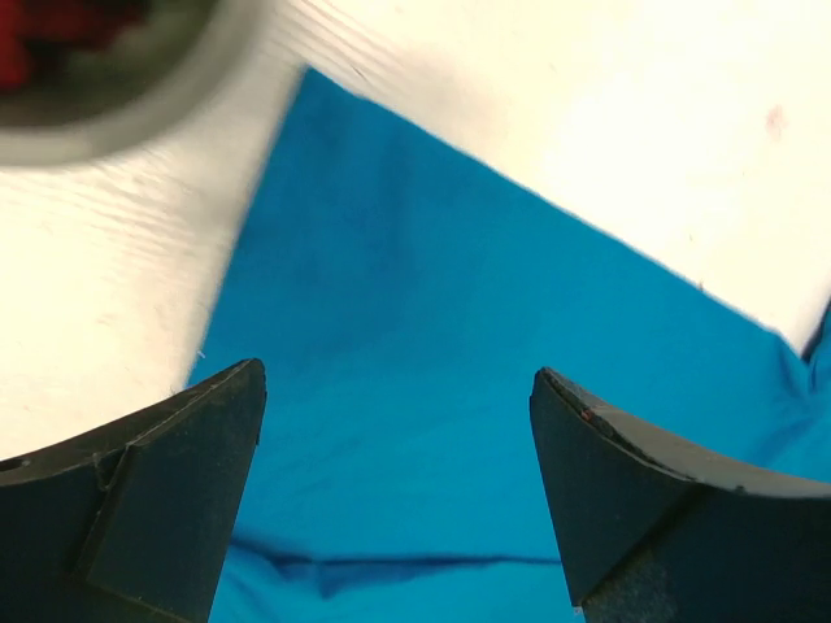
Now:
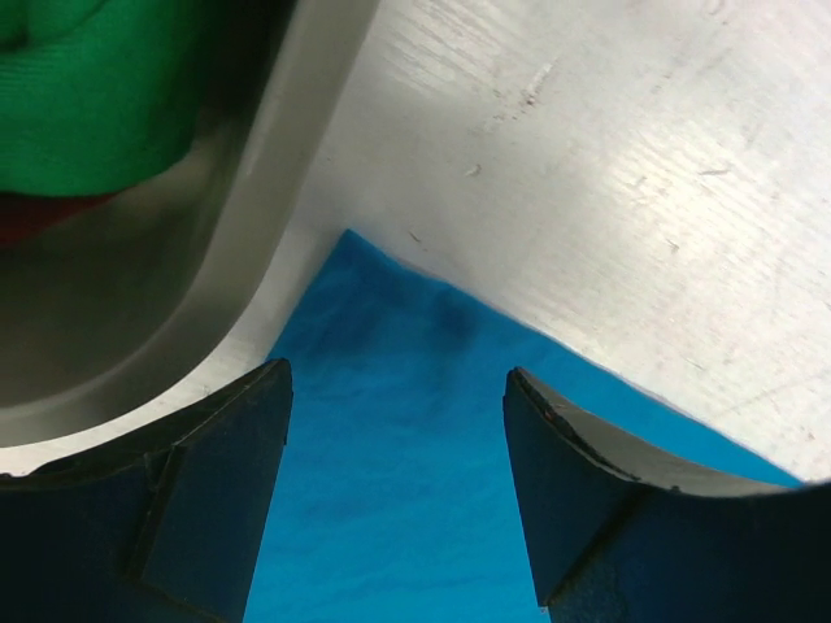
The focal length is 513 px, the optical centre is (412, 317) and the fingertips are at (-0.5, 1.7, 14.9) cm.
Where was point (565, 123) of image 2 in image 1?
out of view
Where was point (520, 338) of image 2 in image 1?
[482, 179]
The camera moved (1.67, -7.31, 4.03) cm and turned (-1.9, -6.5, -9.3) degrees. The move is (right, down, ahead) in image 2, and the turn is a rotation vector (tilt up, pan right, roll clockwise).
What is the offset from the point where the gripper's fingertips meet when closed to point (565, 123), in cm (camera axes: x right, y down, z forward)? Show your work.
Match in image 1: out of view, so can't triangulate
Depth ≈ 13.1 cm
Right of the camera = (x - centre x) × depth / focal length = (565 - 412) × 13.1 / 513 = 3.9 cm
Down from the camera = (y - centre y) × depth / focal length = (123 - 317) × 13.1 / 513 = -5.0 cm
Offset = (right, down, depth) - fingertips = (3.9, -5.0, 13.1) - (-0.5, 1.7, 14.9) = (4.4, -6.7, -1.8) cm
If I closed now, would that point be between the fingertips? no
